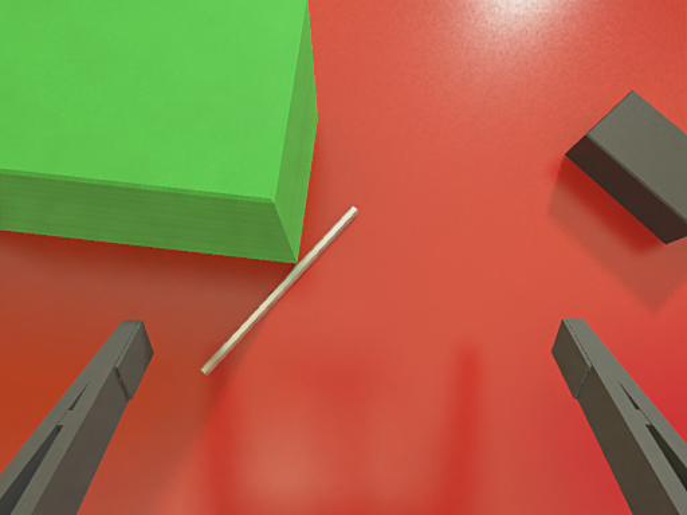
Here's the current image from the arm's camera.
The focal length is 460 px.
Which one is deeper in the image, pixel (148, 73) or pixel (235, 342)?
=> In this photo, of pixel (235, 342) and pixel (148, 73), the more distant one is pixel (235, 342).
If I'm looking through this camera, how far away is the block at (159, 122)? In cm, please.
=> The camera sees the block at (159, 122) at a depth of 11.2 centimetres.
How far away does pixel (74, 236) sit from the point where this was shot? In cm, please.
=> Pixel (74, 236) sits 16.6 centimetres from the camera.
